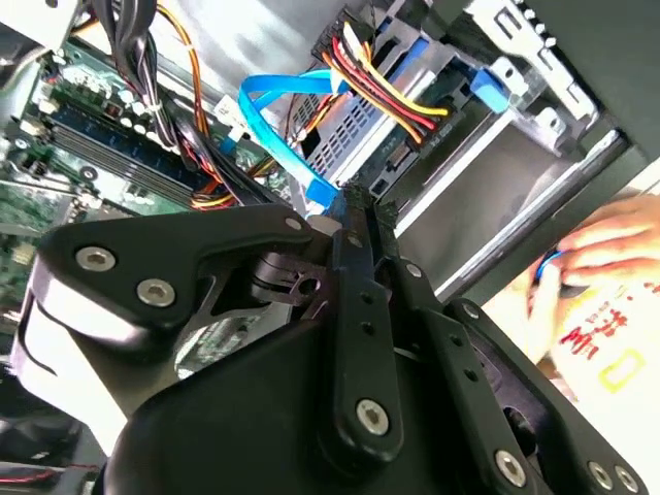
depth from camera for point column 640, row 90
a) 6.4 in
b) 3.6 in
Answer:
a)
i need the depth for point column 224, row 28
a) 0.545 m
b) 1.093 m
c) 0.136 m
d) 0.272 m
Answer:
d)
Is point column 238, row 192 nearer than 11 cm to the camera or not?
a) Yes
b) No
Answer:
b)
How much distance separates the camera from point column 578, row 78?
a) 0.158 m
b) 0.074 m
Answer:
a)
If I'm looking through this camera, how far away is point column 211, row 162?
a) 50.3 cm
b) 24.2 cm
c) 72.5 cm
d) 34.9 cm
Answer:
b)
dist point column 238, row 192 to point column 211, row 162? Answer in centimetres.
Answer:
2.4 cm
